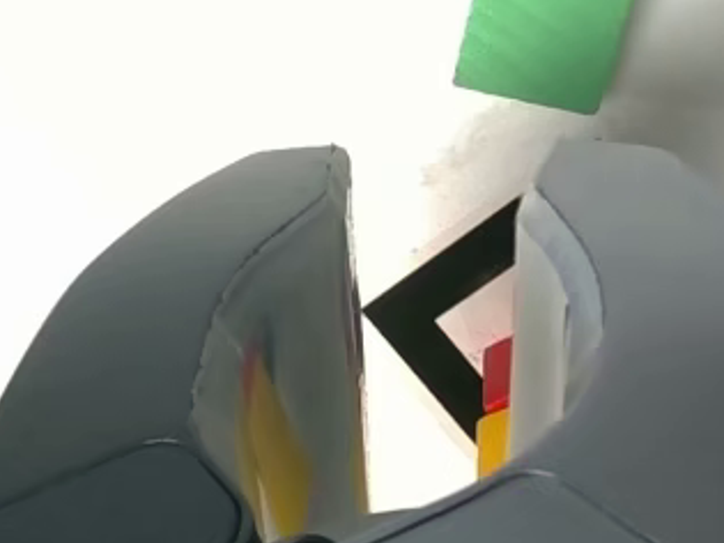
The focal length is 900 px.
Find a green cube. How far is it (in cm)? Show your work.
Pixel: (552, 8)
Edges: (472, 8), (620, 41)
Size in the image = √((620 − 472)² + (41 − 8)²) = 152 px
Physical size ≈ 4.0 cm
Depth = focal length × physical size ÷ size in the image = 900 × 4.0 ÷ 152 = 23.7 cm
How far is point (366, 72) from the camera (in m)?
0.282
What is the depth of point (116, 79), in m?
0.294
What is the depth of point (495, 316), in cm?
30.2
